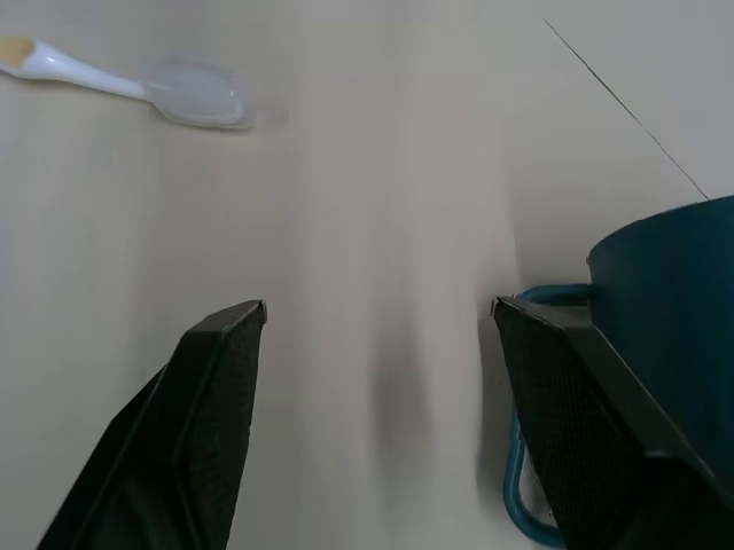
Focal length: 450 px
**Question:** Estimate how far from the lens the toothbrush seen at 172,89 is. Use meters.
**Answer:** 0.189 m

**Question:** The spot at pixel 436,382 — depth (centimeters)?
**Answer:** 16.2 cm

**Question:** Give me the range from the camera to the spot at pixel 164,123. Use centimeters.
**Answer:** 18.8 cm

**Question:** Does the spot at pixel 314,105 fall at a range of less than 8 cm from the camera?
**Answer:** No

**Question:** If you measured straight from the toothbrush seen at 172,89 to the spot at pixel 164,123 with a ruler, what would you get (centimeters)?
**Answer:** 1.5 cm

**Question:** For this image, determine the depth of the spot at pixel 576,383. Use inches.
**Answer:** 2.6 in

